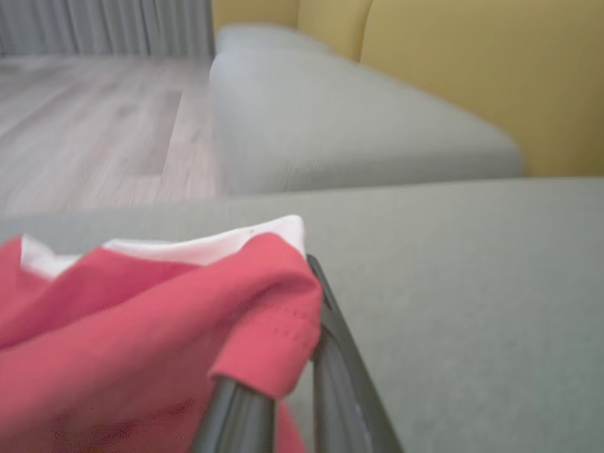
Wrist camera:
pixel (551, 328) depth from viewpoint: 191 mm
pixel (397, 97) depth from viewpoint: 742 mm
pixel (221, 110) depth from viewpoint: 920 mm
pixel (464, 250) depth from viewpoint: 253 mm
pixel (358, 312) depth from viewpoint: 192 mm
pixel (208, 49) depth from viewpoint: 3003 mm
